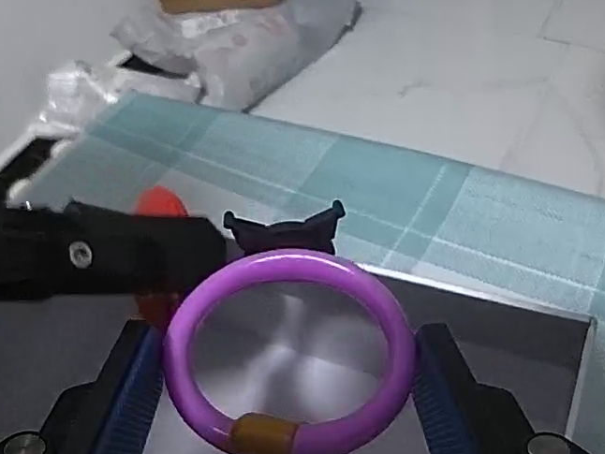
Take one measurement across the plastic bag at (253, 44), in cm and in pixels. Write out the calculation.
Actual size ≈ 39.7 cm
Opposite edges: (160, 68), (353, 20)
Size in pixels = √((353 - 160)² + (68 - 20)²) = 199 px
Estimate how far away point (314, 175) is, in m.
0.27
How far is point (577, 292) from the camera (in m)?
0.19
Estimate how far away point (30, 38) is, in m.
0.98
